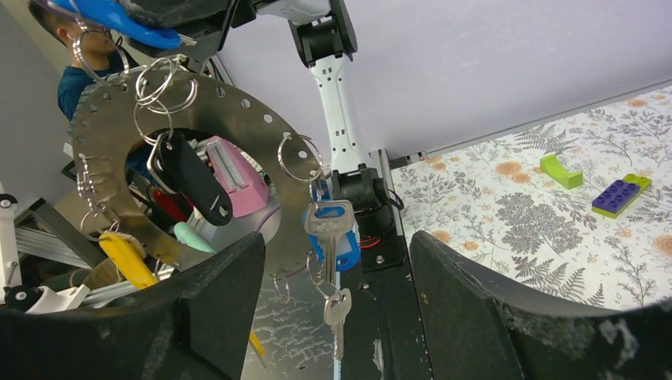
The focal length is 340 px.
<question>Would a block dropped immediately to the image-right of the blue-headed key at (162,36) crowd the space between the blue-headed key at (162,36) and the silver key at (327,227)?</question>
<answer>Yes</answer>
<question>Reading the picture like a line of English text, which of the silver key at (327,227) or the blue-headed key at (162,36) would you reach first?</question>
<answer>The blue-headed key</answer>
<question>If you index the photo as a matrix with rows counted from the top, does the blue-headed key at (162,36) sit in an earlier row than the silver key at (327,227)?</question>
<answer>Yes</answer>
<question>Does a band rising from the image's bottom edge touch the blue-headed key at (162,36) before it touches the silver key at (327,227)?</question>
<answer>No</answer>
